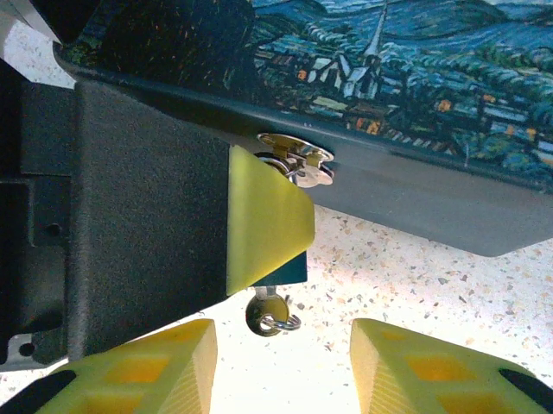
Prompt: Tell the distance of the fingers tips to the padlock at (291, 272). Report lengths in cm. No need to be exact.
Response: ~2 centimetres

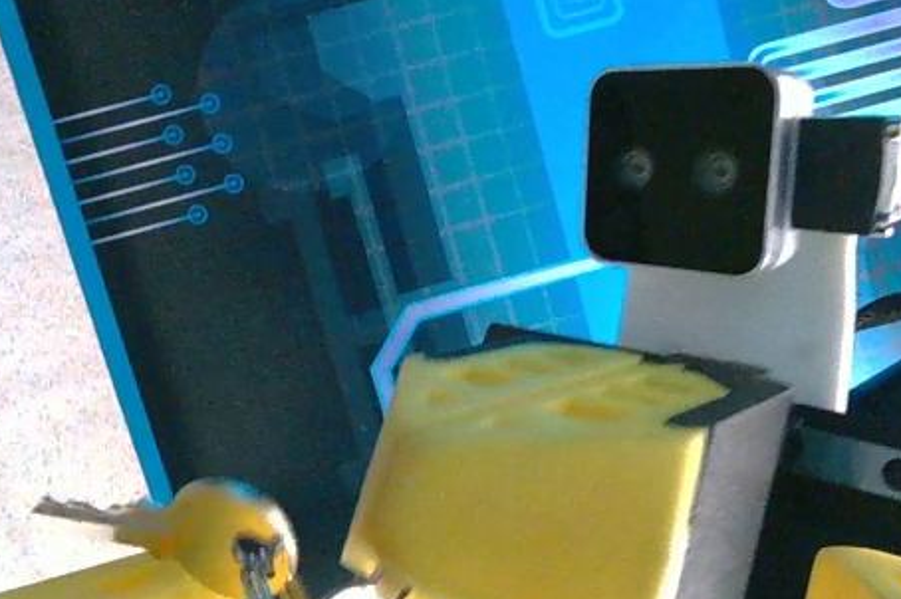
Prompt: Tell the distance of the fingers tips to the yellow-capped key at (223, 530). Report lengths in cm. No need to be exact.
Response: ~4 centimetres

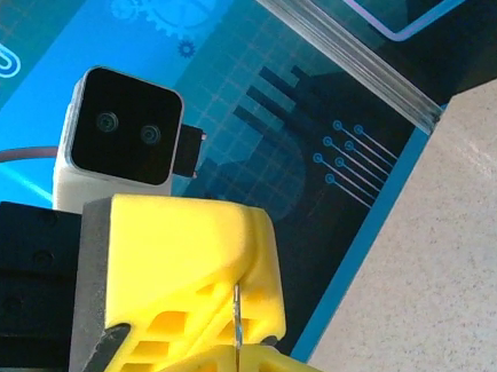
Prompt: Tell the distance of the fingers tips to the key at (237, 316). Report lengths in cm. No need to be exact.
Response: ~1 centimetre

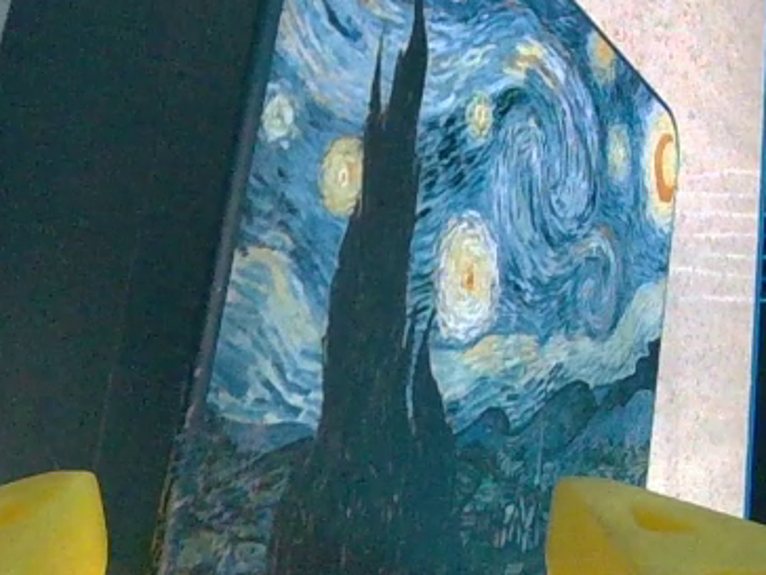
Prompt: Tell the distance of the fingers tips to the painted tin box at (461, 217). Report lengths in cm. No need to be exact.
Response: ~7 centimetres

